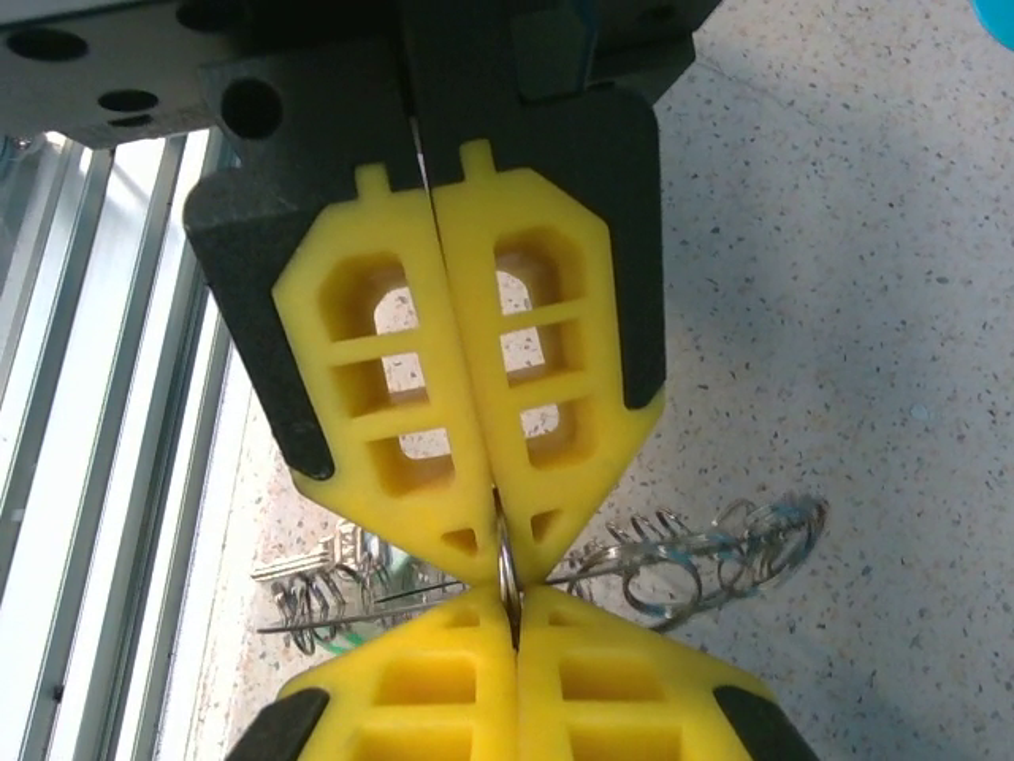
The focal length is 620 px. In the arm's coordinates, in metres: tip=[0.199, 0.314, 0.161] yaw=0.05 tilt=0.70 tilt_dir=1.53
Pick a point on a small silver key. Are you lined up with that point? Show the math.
Small silver key: at (319, 558)
Spot straight below the gripper: (488, 570)
Gap right in the picture ≈ -0.065 m
Gap up in the picture ≈ 0.004 m
Picture right, in the arm's axes = (cos(yaw), sin(yaw)) = (cos(0.05), sin(0.05)) = (0.999, 0.050)
Picture up, in the arm's axes = (-sin(yaw), cos(yaw)) = (-0.050, 0.999)
Move = gap right × picture right + gap up × picture up = -0.065 × (0.999, 0.050) + 0.004 × (-0.050, 0.999) = (-0.065, 0.001) m
Goal = tip + move = (0.199, 0.314) + (-0.065, 0.001) = (0.134, 0.315) m
Length of the move = √((-0.065)² + 0.001²) = 0.065 m
Lined up (within 0.02 m)? 0.065 ≥ 0.02, so no
